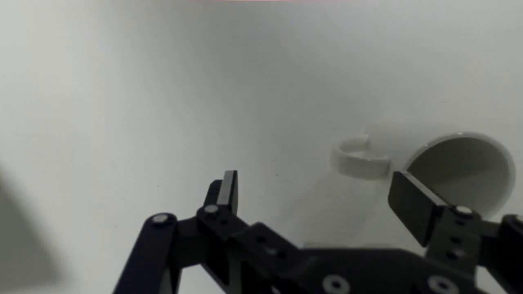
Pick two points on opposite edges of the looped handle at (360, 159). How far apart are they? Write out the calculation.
Real size ≈ 4.4 cm
Edge pixels: (357, 178), (365, 135)
Apparent size = √((365 − 357)² + (178 − 135)²) = 44 px
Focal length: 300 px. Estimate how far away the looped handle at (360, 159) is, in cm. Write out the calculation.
Depth = focal length × real size / apparent size = 300 × 4.4 / 44 = 30.0 cm
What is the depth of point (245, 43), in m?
0.264
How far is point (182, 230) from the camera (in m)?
0.114
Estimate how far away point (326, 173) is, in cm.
30.2
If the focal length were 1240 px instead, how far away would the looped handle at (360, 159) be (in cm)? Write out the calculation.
Depth = focal length × real size / apparent size = 1240 × 4.4 / 44 = 124.0 cm
